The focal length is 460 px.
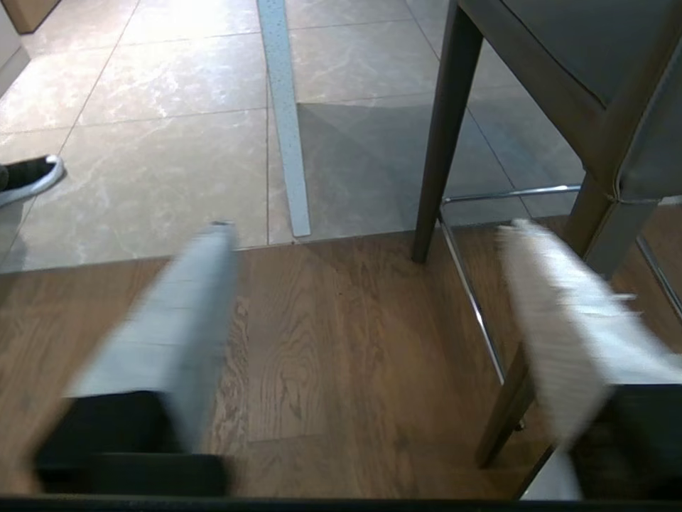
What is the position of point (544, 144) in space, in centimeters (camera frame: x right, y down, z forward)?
(56.4, -31.1, 128.7)

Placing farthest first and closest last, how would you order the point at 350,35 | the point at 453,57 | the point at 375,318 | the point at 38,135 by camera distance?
the point at 350,35 → the point at 38,135 → the point at 375,318 → the point at 453,57

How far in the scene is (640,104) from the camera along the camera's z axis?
28.7cm

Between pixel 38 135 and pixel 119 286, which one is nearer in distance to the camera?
pixel 119 286

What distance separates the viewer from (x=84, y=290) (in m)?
0.983

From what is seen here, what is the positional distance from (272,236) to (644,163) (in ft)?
2.838

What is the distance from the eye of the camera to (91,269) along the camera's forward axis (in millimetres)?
1022

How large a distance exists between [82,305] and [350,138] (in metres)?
0.826

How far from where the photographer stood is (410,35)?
70.60 inches

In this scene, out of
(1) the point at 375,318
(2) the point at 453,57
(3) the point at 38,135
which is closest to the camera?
(2) the point at 453,57

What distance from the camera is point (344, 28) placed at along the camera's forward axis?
1.869 m

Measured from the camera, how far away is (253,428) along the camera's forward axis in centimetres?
77.8

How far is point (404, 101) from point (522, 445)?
3.549 ft

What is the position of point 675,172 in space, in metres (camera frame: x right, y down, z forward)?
(0.222, -0.055, 0.308)

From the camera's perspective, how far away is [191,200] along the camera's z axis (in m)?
1.182

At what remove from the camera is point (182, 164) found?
129.0 cm

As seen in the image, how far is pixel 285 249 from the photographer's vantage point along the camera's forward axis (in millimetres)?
1059

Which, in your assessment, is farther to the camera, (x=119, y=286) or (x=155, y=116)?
(x=155, y=116)

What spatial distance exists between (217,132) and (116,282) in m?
0.606

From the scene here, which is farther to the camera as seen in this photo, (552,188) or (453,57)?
(552,188)

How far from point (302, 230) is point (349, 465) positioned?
0.531m

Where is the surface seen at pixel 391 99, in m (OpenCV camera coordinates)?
(0.162, -0.501, 1.482)

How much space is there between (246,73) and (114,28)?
81.1 centimetres
